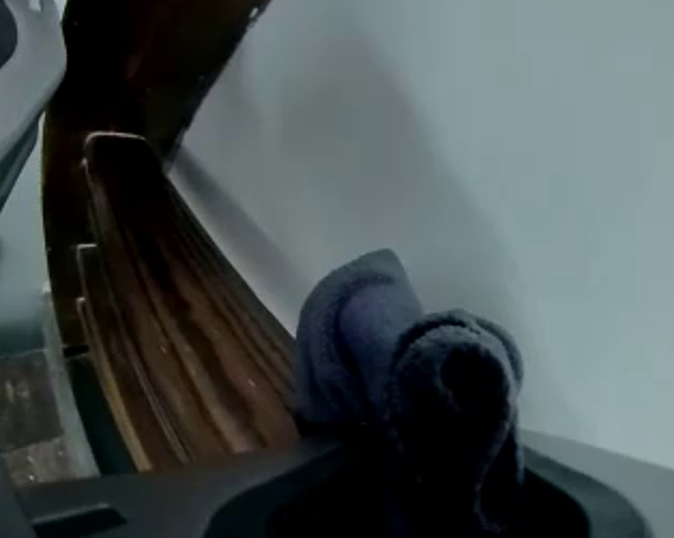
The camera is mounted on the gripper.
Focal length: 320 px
- depth at the surface at (655, 232) (meters): 0.07
- deeper object, the surface at (301, 249) vs the surface at (539, 393): surface at (301, 249)
- the surface at (496, 39) distance to camera (meters): 0.11
